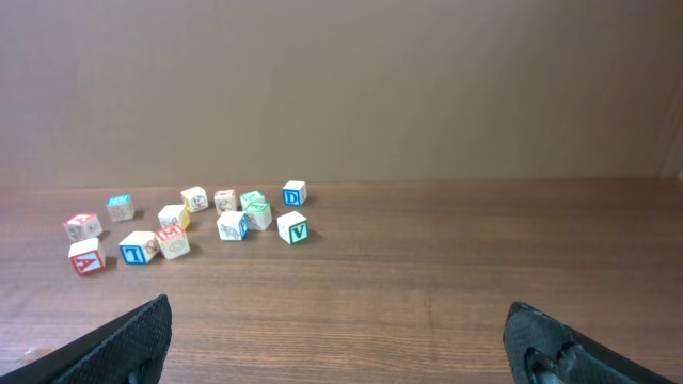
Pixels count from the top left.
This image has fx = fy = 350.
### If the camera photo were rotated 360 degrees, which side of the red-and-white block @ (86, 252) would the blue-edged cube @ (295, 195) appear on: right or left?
right

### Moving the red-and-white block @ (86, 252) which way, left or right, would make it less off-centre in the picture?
right

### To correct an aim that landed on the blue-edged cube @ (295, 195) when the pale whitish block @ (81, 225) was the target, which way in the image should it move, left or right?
left

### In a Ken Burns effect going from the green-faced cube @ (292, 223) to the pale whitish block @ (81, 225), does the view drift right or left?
left

